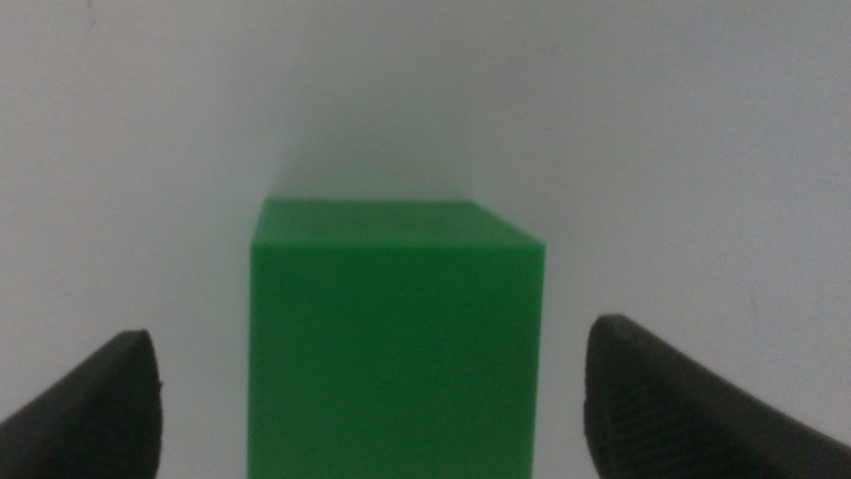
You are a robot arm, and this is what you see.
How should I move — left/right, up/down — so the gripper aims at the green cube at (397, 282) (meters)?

Right by 0.004 meters, up by 0.008 meters.

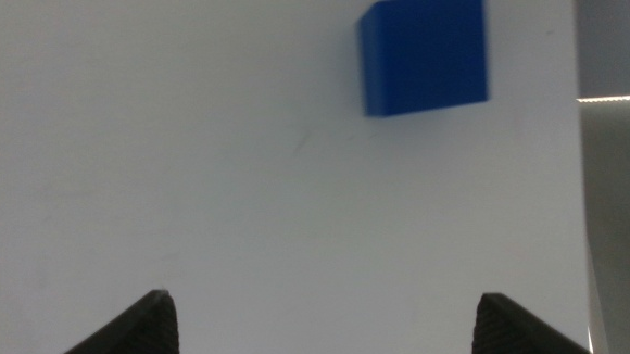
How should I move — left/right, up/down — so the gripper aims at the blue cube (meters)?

Right by 0.045 meters, up by 0.062 meters.

